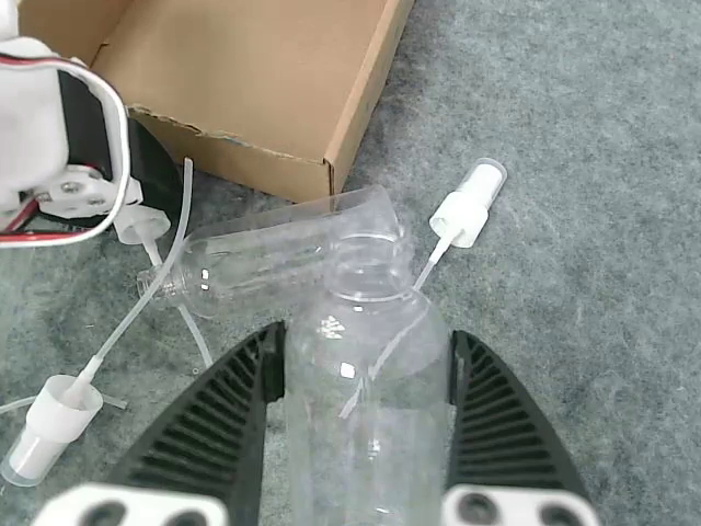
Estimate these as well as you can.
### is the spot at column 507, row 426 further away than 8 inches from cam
no

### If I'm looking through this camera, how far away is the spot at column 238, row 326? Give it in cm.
23.6 centimeters

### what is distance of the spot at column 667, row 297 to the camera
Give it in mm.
242 millimeters

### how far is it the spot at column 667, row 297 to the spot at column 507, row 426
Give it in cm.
19.0 centimeters

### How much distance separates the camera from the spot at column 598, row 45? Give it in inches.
11.6 inches

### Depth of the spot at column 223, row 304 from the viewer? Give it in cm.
22.7 centimeters

